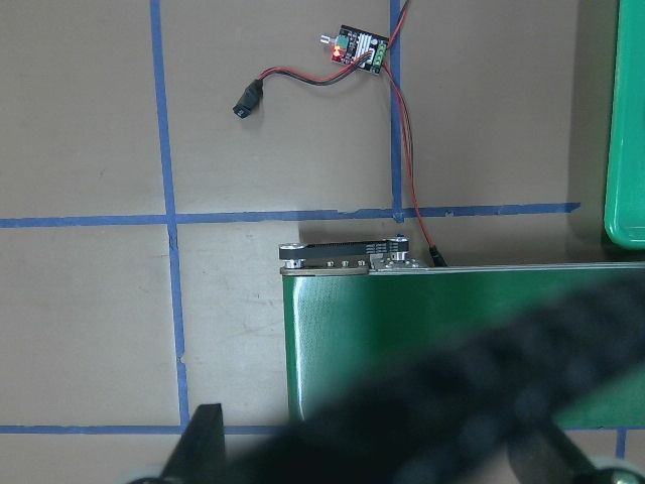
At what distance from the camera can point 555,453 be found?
0.373 ft

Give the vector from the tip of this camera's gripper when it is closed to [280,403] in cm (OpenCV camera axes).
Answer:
(-6.2, 12.0, 35.9)

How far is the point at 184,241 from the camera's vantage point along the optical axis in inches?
19.70

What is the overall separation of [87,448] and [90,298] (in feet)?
0.58

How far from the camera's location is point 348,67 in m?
0.46

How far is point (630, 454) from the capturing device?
508 mm

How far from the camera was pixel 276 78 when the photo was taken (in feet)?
1.55

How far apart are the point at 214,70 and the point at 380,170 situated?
0.650 feet

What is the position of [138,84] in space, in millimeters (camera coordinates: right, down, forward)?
(-192, -164, 481)

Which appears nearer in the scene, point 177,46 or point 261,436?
point 177,46

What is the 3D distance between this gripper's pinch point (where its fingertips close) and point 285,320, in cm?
27.7

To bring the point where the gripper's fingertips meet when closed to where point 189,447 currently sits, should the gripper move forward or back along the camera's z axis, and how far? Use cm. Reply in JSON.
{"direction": "back", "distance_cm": 4.1}

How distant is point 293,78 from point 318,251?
0.18m

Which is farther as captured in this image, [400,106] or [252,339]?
[252,339]

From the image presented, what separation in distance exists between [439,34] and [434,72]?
3.6cm

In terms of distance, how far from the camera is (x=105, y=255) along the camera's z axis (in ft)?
1.66

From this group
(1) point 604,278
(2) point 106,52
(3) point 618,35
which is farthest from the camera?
(2) point 106,52

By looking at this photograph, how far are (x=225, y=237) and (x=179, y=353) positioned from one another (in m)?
0.14

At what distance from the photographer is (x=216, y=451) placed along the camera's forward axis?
13.8cm

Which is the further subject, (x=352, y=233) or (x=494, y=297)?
(x=352, y=233)

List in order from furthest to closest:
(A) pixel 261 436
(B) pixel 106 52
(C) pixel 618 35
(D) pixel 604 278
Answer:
(A) pixel 261 436 → (B) pixel 106 52 → (C) pixel 618 35 → (D) pixel 604 278

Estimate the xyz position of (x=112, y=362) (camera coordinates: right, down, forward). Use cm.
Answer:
(-23.8, 13.3, 52.2)

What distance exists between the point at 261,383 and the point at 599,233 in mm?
391

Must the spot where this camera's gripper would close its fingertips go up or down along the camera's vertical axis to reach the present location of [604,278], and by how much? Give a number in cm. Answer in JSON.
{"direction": "up", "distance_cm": 2.7}

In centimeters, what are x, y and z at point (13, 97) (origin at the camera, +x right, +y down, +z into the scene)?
(-32.7, -15.4, 48.9)

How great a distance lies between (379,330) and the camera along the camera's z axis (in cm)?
42.8

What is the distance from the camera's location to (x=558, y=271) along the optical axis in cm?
41.2
